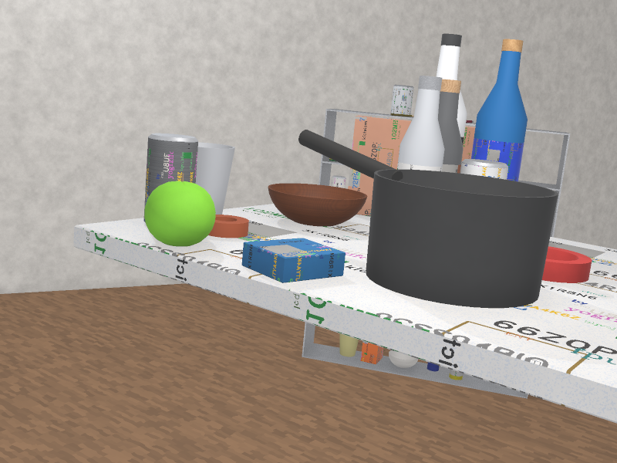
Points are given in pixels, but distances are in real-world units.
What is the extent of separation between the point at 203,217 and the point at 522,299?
36.7cm

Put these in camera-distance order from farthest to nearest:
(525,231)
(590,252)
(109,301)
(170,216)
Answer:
1. (109,301)
2. (590,252)
3. (170,216)
4. (525,231)

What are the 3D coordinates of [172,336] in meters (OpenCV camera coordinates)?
(-0.542, 0.419, 2.893)

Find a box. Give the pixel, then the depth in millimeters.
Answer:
[293, 259], 756 millimeters

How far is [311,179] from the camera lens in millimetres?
3906

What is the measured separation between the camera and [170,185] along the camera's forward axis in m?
0.849

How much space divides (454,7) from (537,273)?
368.2 centimetres

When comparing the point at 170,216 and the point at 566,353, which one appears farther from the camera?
the point at 170,216

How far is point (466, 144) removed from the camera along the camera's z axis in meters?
1.182

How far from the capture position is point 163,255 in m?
0.844

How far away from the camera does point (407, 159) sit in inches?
37.91

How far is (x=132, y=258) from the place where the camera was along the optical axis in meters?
0.877

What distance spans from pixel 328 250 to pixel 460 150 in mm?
321

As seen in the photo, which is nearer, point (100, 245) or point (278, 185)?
point (100, 245)

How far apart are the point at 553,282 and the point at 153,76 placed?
2789mm

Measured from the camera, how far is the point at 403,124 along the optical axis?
119.3 centimetres

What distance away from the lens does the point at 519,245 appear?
73.0 centimetres

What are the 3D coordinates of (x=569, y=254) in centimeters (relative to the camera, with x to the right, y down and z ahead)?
(33.8, 2.9, 94.1)
